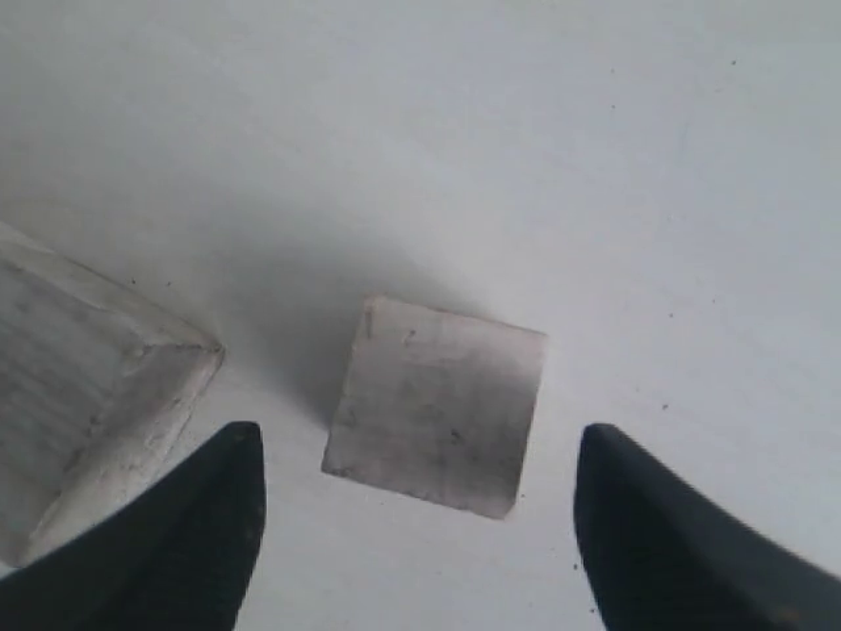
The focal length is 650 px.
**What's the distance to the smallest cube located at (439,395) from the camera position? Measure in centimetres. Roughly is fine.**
13 centimetres

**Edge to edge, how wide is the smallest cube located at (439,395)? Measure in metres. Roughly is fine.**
0.04 metres

